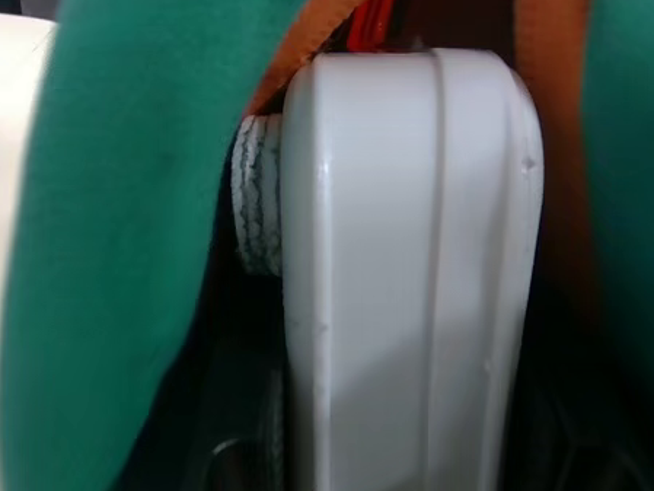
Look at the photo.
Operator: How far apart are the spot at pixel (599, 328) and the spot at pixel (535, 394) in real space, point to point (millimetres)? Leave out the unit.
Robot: 15
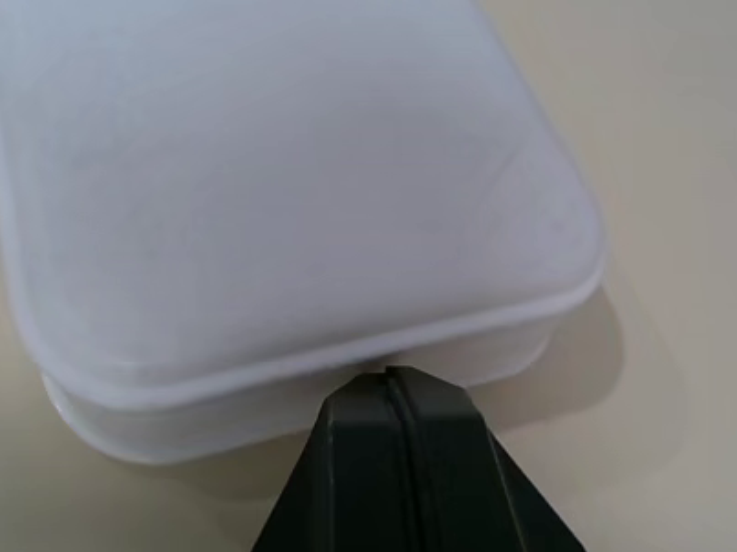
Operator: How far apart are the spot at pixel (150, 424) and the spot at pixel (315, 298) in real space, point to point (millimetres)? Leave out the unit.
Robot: 25
